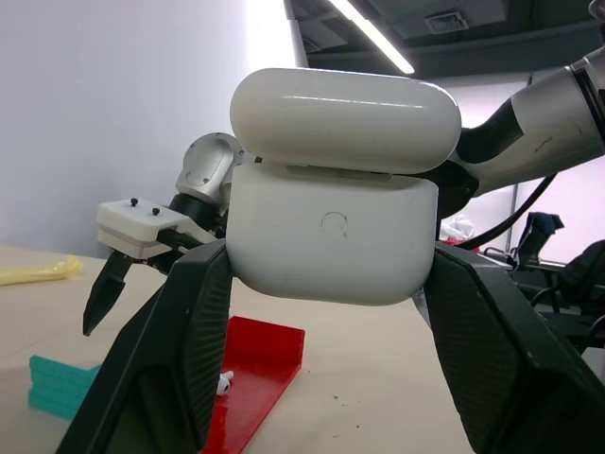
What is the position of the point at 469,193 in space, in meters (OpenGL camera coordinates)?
(0.148, 0.032, -0.329)

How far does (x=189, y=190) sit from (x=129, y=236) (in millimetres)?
85

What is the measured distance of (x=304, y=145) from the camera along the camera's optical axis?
0.080 meters

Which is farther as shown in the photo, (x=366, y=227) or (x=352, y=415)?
(x=352, y=415)

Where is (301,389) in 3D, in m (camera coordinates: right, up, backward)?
(-0.001, -0.144, -0.336)

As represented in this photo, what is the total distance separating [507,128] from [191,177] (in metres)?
0.265

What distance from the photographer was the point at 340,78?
0.078m

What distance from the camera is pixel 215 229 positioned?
0.344 meters

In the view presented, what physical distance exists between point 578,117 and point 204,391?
0.300 m

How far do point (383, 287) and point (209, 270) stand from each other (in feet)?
0.130

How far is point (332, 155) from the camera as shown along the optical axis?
82 mm

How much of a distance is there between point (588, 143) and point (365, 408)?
26.9 cm

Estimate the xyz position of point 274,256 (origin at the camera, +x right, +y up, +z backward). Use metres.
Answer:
(-0.006, -0.006, -0.088)

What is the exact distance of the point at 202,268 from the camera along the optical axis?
0.076m

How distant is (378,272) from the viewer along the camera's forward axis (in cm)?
8.6

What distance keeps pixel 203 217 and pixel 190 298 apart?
0.898ft

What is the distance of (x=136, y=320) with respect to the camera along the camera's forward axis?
66 mm

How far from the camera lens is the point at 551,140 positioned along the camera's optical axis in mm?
270

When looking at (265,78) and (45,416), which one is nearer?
(265,78)

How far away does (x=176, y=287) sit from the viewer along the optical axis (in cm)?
7.0

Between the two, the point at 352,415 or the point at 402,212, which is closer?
the point at 402,212
